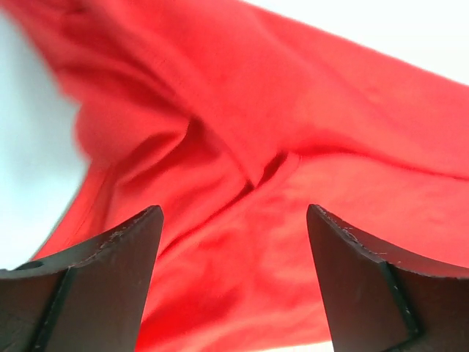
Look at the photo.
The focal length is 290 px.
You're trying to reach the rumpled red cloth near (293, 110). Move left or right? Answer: Right
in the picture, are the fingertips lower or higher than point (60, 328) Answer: Higher
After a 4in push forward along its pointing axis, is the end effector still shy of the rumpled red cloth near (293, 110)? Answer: No
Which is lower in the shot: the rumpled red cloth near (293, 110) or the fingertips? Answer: The fingertips
